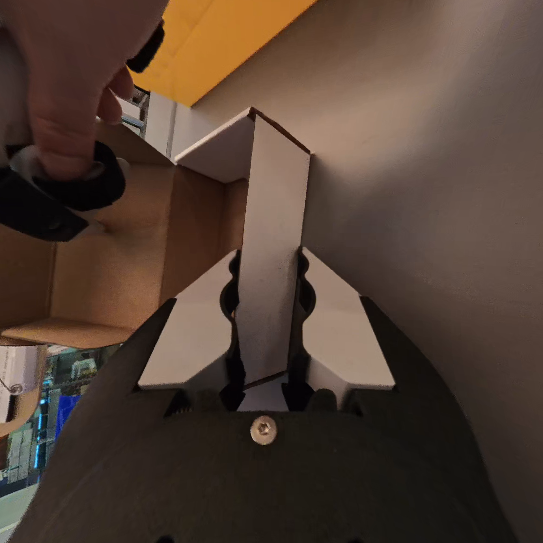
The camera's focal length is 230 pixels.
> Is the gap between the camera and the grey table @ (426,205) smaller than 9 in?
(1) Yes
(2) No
1
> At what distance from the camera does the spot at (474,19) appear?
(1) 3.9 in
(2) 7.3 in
1
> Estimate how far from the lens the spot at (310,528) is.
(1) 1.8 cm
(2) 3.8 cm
2
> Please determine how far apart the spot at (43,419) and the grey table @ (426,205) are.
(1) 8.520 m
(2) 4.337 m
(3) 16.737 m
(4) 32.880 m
2
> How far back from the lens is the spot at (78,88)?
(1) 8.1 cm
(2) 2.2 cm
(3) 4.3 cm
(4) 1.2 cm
1
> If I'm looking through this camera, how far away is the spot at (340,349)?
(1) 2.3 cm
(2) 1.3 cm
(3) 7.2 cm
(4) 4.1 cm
3
